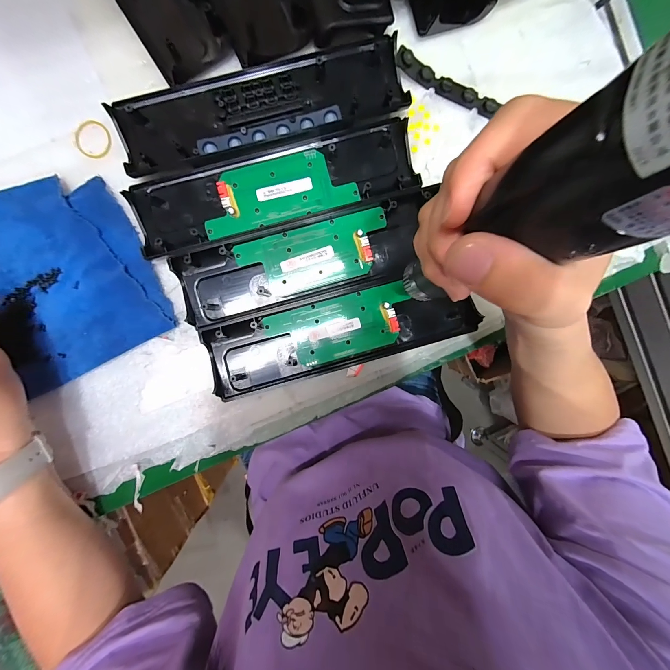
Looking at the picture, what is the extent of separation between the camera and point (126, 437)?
27.8cm

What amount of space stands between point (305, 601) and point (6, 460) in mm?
226

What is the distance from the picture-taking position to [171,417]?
27.9 cm

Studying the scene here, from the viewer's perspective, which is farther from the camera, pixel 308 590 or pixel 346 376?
pixel 346 376

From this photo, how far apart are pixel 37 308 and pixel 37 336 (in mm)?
25

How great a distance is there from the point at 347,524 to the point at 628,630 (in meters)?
0.17

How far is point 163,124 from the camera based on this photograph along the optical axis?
0.26 meters

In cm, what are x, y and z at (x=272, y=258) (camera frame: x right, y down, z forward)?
(-5.6, -6.9, 26.7)

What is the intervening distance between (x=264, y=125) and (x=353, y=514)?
344mm

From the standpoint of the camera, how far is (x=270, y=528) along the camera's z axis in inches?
10.39

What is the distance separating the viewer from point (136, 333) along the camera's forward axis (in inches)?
10.67

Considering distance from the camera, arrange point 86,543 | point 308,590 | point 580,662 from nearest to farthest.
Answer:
point 580,662
point 308,590
point 86,543

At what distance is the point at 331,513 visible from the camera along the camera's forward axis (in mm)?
258

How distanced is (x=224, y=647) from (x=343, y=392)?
20.6 cm

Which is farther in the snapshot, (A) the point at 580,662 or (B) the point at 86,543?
(B) the point at 86,543

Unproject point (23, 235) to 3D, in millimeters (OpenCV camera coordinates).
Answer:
(-266, -85, 255)

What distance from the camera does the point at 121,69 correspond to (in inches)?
10.09

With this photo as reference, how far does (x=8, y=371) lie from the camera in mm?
219

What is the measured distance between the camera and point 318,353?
0.27 meters

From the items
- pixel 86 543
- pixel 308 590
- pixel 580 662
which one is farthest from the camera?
pixel 86 543

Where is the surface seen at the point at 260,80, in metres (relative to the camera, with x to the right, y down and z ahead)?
(-0.064, -0.219, 0.258)

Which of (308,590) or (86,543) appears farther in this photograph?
(86,543)

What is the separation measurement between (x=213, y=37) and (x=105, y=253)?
0.21 m
